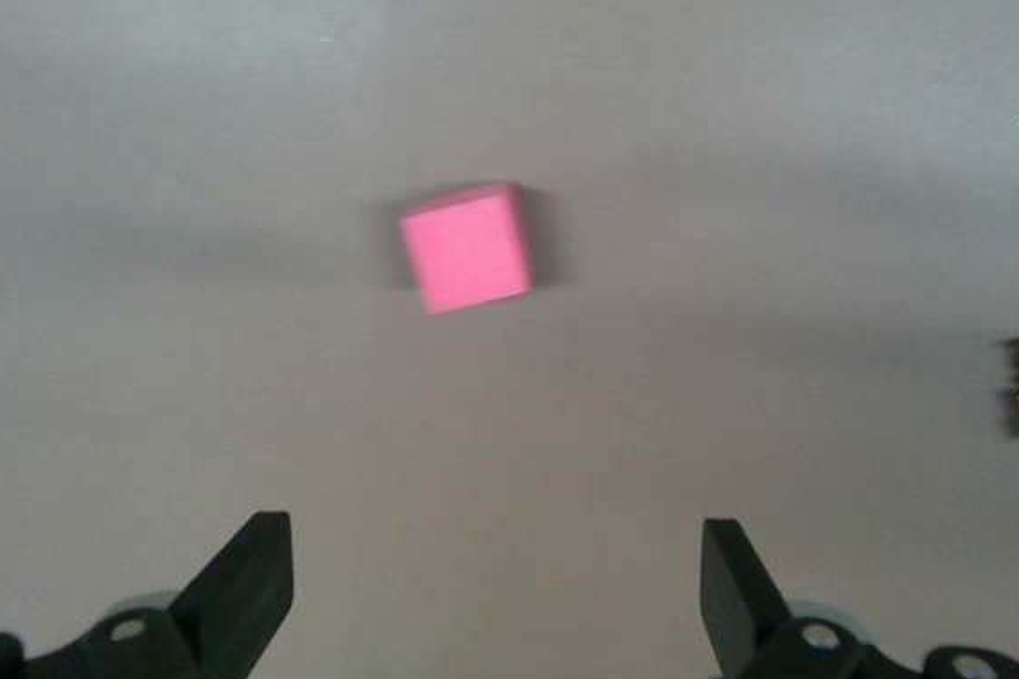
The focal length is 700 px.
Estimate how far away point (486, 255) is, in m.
0.399
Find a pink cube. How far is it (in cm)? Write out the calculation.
Position in the image: (466, 236)
Opposite edges: (412, 260), (521, 235)
Size in the image = sqrt((521 - 412)^2 + (260 - 235)^2) = 112 px
True size: about 6.4 cm
Distance = focal length * true size / size in the image = 700 * 6.4 / 112 = 40.0 cm
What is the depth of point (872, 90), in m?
0.426
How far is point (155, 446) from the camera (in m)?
0.509
